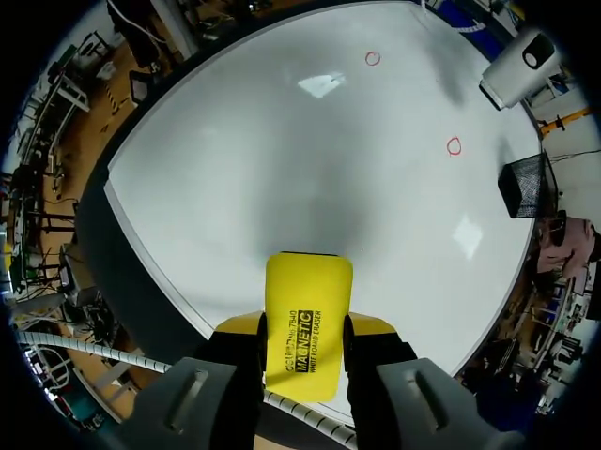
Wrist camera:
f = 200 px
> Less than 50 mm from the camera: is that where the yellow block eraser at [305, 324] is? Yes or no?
No
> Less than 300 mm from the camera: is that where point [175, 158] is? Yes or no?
Yes
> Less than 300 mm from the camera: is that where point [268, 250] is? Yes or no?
Yes
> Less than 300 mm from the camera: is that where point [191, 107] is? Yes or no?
Yes
